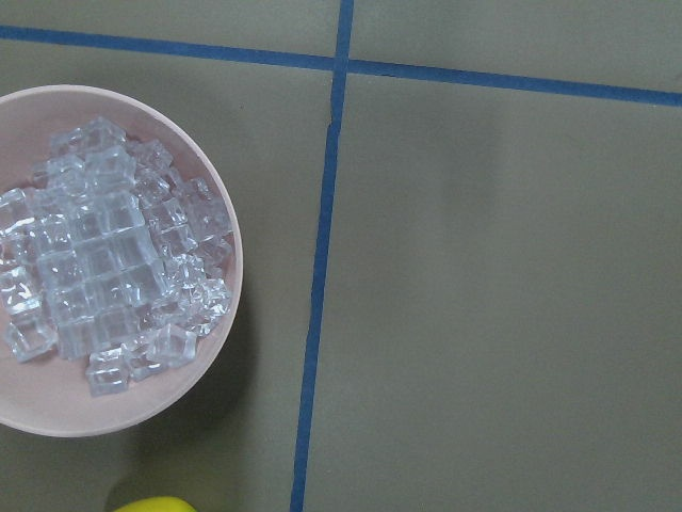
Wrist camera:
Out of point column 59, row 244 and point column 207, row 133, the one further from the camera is point column 207, row 133.
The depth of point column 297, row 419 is 38.4 centimetres.
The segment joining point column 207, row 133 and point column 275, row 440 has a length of 24.2 centimetres.
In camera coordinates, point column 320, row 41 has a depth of 37.3 centimetres.
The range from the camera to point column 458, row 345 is 38.3 centimetres.
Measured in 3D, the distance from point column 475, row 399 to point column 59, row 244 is 31.8 centimetres.
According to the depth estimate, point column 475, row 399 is 38.4 centimetres from the camera.
